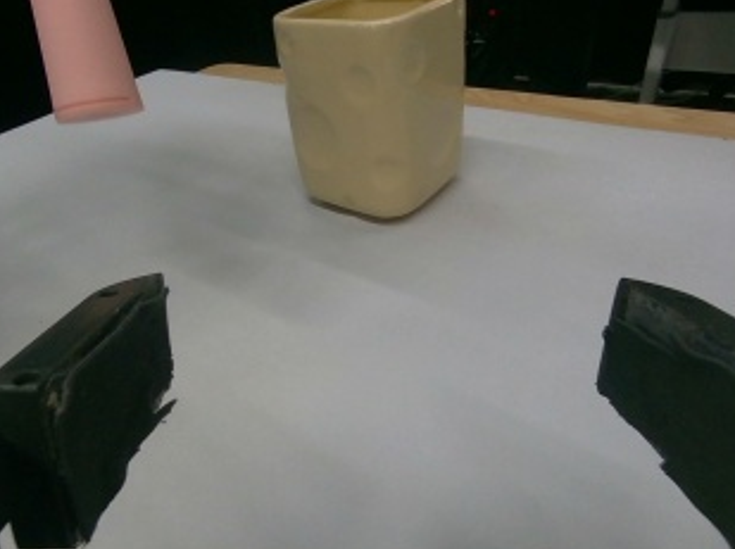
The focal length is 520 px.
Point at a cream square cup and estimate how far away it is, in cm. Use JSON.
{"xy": [369, 43], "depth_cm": 23.7}
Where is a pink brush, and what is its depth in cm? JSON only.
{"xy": [89, 72], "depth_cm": 18.5}
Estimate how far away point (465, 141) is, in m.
0.37
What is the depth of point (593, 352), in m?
0.21
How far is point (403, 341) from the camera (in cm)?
22.7
